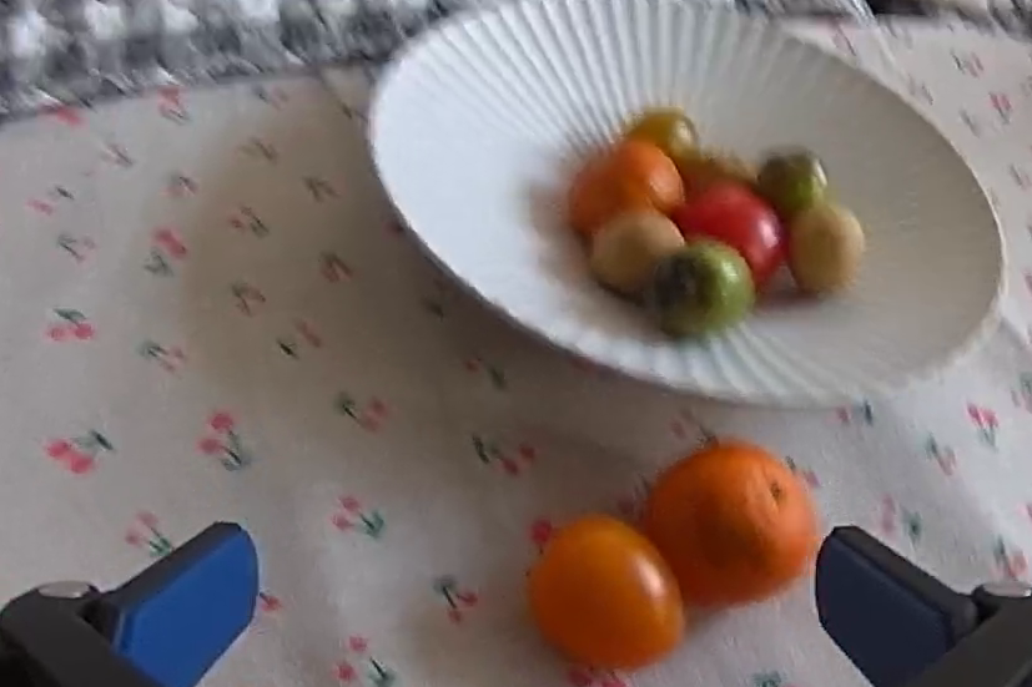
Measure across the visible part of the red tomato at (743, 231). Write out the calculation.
True span ≈ 3.5 cm
Endpoints: (694, 195), (782, 260)
Span in the image = √((782 − 694)² + (260 − 195)²) = 109 px
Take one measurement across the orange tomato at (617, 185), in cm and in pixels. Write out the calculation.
True span ≈ 3.7 cm
Endpoints: (567, 202), (676, 167)
Span in the image = √((676 − 567)² + (202 − 167)²) = 114 px
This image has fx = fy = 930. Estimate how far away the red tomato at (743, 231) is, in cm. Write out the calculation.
Distance = focal length × true span ÷ span in the image = 930 × 3.5 ÷ 109 = 29.9 cm
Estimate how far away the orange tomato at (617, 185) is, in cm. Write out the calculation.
Distance = focal length × true span ÷ span in the image = 930 × 3.7 ÷ 114 = 30.2 cm
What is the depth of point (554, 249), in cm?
29.2
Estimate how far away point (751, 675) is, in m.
0.214
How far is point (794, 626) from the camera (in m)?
0.225
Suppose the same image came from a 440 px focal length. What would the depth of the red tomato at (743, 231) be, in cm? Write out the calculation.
Distance = focal length × true span ÷ span in the image = 440 × 3.5 ÷ 109 = 14.1 cm
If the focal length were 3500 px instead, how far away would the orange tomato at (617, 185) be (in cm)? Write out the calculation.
Distance = focal length × true span ÷ span in the image = 3500 × 3.7 ÷ 114 = 113.6 cm
